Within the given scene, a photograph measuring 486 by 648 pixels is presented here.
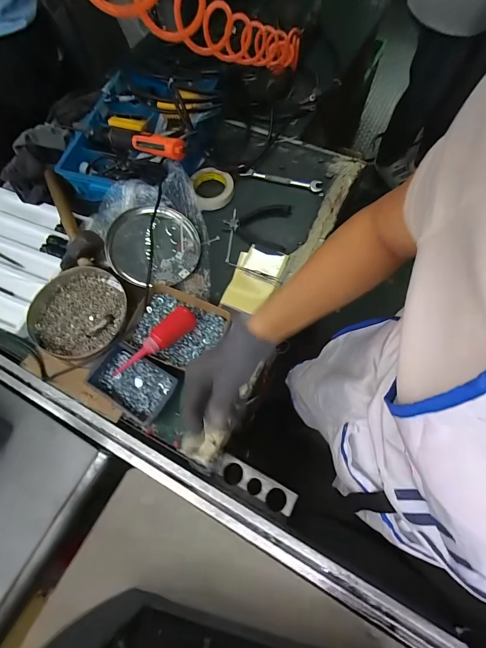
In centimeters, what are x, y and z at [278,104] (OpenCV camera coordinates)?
(9.2, -56.6, 82.4)

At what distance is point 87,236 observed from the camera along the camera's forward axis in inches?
24.94

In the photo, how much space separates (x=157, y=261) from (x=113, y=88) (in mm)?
501

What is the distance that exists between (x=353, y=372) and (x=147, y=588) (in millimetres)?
467

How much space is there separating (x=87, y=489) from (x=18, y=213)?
2.093 ft

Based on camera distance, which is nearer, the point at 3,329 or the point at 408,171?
the point at 3,329

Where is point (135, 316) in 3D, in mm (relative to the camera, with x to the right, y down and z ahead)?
(-200, -13, 591)

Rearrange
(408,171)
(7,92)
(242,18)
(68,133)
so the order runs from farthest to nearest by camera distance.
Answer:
(408,171) > (7,92) > (68,133) > (242,18)

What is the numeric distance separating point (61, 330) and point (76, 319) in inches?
1.31

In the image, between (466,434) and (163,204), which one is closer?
(466,434)

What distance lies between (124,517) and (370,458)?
16.78 inches

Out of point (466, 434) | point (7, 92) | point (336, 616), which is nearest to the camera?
point (466, 434)

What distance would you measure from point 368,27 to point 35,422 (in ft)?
5.342

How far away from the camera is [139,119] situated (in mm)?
779

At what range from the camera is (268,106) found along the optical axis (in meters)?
0.823

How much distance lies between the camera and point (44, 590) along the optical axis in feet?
2.033

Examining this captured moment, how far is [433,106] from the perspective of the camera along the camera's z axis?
4.169 feet

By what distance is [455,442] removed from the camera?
17.6cm

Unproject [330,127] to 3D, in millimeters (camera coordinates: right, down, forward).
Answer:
(459, -1028, 1671)

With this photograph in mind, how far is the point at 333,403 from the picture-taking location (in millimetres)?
424

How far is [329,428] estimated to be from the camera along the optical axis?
1.442 feet

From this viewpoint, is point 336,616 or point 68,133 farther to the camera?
point 68,133

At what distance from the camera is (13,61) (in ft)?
2.985
